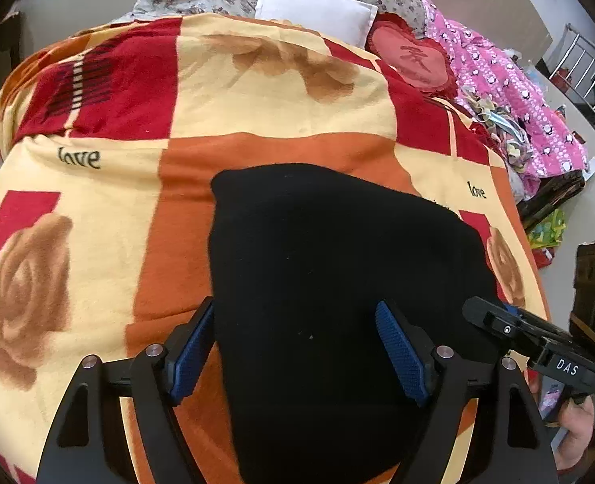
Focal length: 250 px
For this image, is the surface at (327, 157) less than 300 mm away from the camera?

Yes

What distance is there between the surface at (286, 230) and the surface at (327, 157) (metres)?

0.137 m

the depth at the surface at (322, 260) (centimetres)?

10.6 cm

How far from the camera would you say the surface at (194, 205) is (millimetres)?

155 mm

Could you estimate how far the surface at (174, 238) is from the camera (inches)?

5.5 in

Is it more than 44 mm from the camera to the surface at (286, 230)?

Yes

